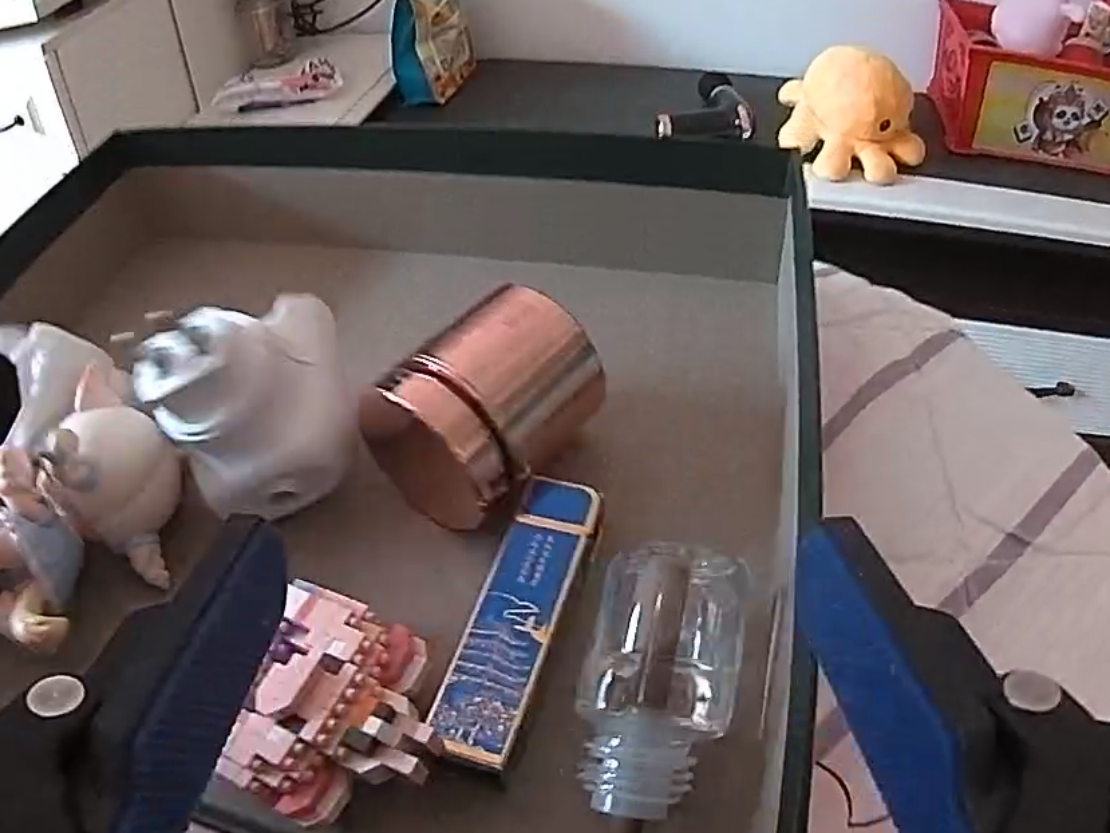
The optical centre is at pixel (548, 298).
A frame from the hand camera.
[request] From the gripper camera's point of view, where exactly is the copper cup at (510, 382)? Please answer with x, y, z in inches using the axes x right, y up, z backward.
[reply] (-0.2, -0.6, -7.9)
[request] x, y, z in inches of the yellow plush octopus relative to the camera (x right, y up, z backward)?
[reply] (15.1, 10.5, -36.4)
